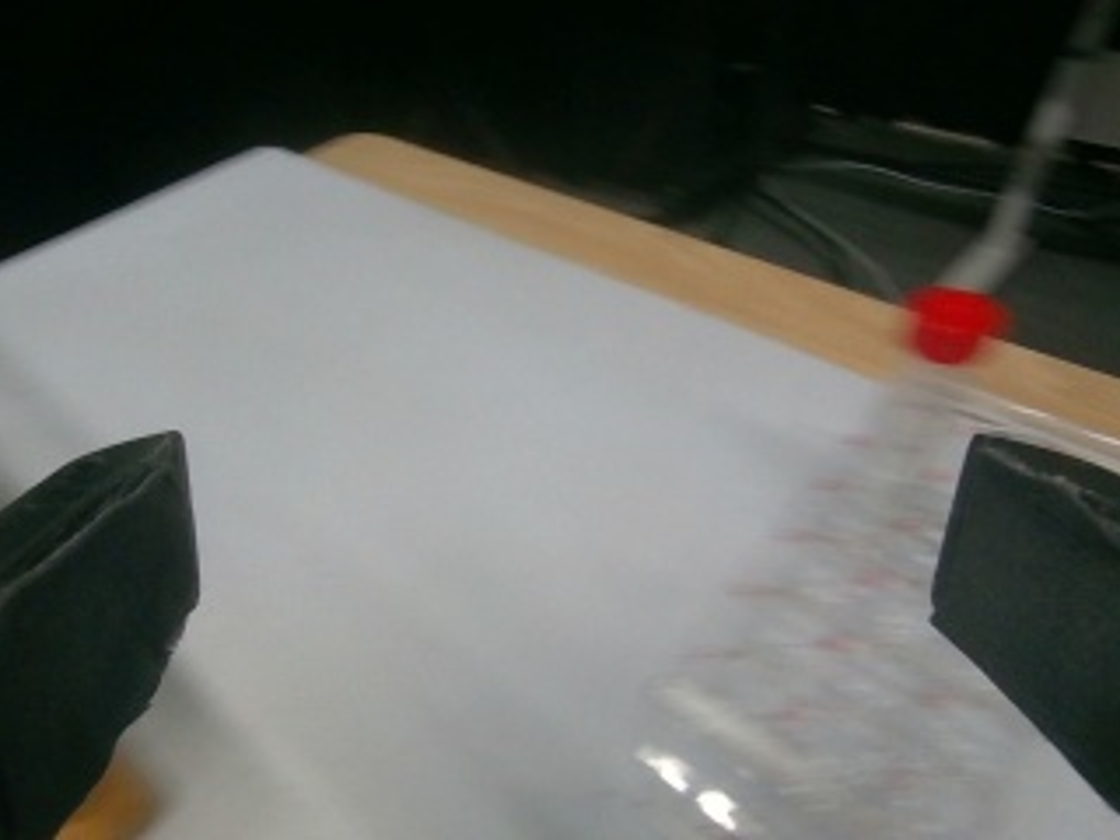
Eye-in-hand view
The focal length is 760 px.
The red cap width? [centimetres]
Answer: About 2.1 cm across.
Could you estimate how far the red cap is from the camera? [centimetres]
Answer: It's about 19.1 cm away.
